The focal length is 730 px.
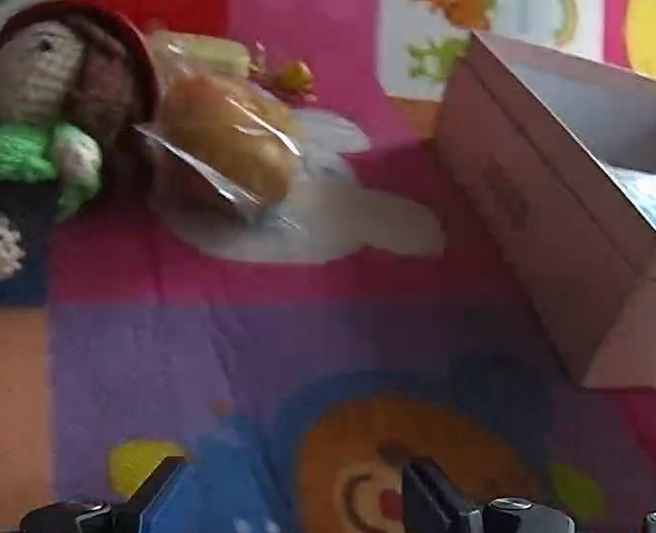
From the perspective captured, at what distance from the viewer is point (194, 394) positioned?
8.62 inches

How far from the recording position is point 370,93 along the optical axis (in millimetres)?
445

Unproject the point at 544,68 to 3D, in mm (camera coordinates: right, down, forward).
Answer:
(125, -114, 396)

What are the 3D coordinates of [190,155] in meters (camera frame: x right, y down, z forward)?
(-0.051, -0.042, 0.268)

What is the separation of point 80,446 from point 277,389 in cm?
6.6

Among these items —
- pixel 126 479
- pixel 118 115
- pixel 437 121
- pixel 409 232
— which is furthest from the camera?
pixel 437 121

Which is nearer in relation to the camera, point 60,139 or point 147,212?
point 60,139

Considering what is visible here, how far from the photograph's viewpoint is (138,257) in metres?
0.27

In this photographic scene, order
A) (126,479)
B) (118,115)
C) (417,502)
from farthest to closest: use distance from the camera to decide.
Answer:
1. (118,115)
2. (126,479)
3. (417,502)

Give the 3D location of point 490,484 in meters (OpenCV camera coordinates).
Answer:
(0.051, 0.067, 0.216)

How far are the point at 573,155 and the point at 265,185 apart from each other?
12.2 centimetres

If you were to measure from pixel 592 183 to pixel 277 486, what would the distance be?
161 millimetres

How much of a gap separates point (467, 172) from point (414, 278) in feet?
0.31

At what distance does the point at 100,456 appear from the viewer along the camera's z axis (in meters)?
0.19

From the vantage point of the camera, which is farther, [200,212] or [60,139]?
[200,212]

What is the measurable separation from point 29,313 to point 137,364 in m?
0.04

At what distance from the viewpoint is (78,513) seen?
93mm

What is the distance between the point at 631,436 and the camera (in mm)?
248

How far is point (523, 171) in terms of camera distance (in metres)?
0.31

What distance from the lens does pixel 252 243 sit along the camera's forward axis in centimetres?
29.0

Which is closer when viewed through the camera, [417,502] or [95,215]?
[417,502]

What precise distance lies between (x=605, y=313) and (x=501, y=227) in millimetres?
85

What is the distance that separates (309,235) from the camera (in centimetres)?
30.3
